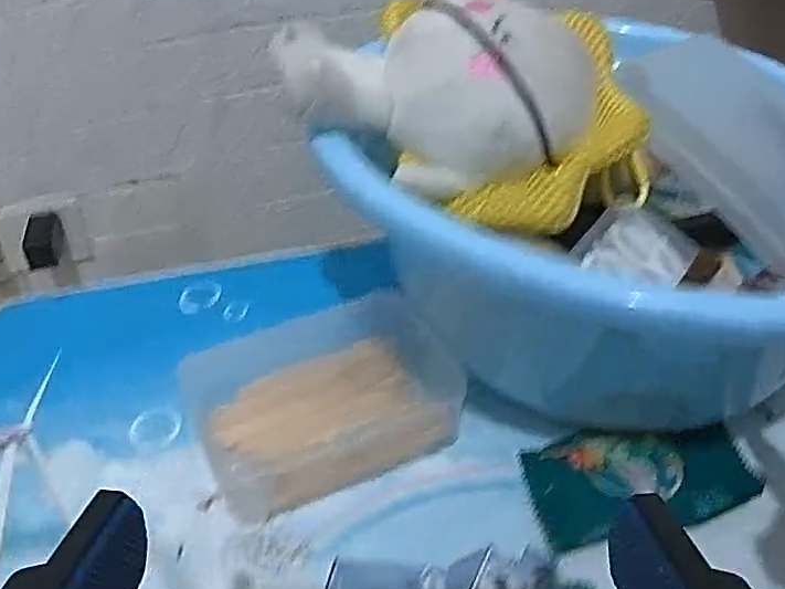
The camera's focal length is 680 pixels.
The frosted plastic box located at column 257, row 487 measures 0.06 m across.
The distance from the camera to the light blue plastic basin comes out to 0.20 m.
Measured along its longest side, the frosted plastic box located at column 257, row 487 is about 0.10 m.
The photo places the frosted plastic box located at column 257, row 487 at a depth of 0.23 m.
